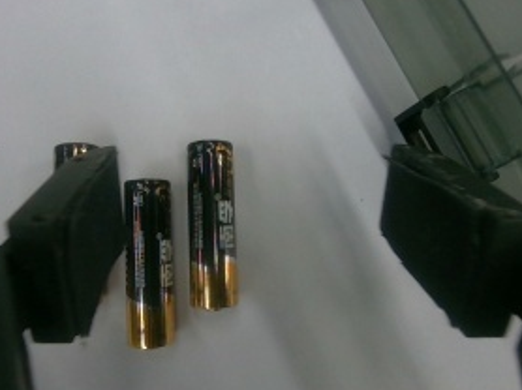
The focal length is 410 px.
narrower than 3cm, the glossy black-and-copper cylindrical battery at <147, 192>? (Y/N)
Y
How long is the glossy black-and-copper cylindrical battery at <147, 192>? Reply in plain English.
I'd put the glossy black-and-copper cylindrical battery at <147, 192> at 4.8cm.
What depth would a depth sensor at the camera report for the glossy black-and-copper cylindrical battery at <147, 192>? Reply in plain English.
I'd estimate 11.8cm.
